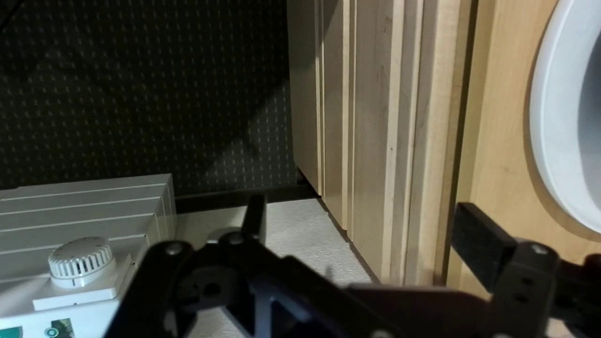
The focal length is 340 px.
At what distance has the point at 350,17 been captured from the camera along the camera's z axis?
1.411ft

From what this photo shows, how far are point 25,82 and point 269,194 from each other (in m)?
0.663

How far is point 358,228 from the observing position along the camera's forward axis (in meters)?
0.490

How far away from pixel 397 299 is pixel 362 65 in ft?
1.165

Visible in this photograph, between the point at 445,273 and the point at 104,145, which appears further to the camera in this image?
the point at 104,145

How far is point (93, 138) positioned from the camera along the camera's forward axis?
90.6 cm

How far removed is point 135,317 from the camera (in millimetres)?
80

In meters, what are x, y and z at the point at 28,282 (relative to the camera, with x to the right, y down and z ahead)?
(-0.323, 0.134, 0.410)

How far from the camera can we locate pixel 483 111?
24.8 cm

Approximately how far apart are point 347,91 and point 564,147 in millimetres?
274

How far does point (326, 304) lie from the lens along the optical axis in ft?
0.264

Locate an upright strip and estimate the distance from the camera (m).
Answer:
[444,141], 0.287 m

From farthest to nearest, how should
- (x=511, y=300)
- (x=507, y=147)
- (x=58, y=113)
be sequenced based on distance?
(x=58, y=113) → (x=507, y=147) → (x=511, y=300)

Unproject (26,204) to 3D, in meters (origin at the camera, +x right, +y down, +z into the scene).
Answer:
(-0.512, 0.063, 0.646)

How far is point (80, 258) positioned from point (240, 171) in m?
0.638

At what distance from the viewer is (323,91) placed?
583mm

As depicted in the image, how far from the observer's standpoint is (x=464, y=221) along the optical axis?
15.0 cm

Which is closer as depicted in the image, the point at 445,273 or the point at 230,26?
the point at 445,273
